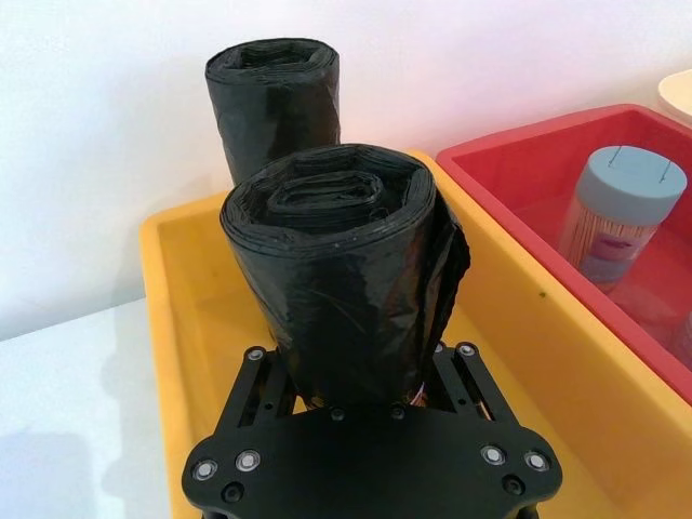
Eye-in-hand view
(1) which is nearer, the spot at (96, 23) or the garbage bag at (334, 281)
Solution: garbage bag at (334, 281)
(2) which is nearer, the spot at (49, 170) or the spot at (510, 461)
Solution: spot at (510, 461)
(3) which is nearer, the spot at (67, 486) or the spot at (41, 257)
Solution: spot at (67, 486)
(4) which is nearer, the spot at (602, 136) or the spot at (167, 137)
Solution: spot at (167, 137)
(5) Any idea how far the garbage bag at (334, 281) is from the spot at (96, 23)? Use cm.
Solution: 18.0
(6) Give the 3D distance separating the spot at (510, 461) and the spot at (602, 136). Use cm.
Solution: 30.4
